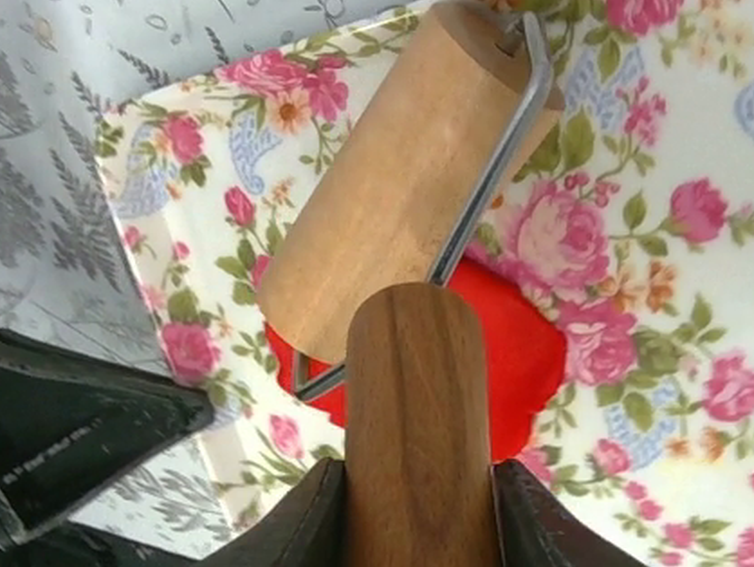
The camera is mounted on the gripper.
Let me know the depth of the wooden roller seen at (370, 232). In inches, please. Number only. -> 7.8
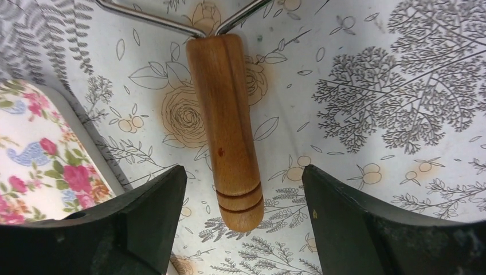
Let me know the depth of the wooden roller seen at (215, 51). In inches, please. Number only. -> 4.6
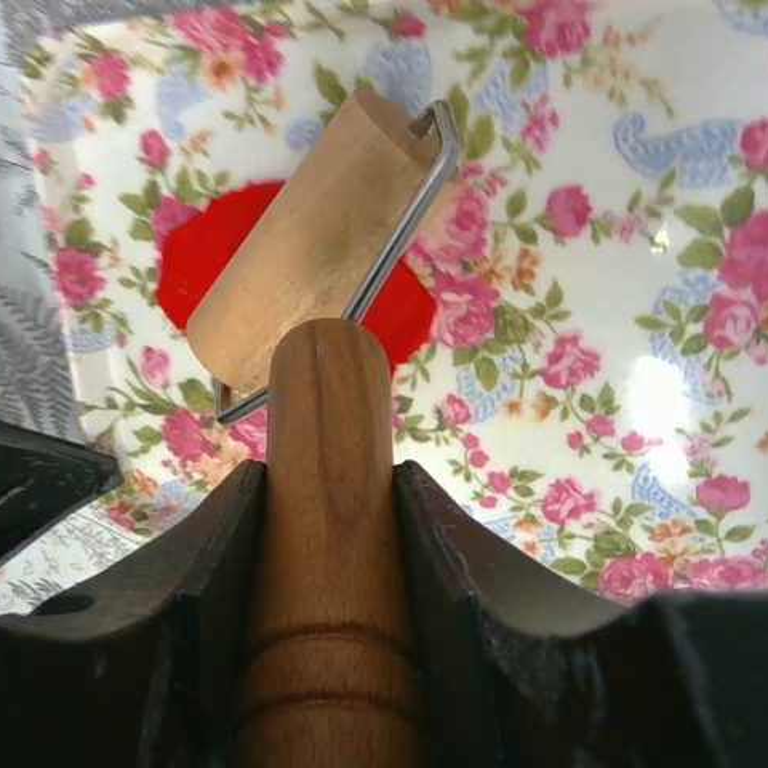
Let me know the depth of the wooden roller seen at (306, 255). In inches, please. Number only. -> 7.6
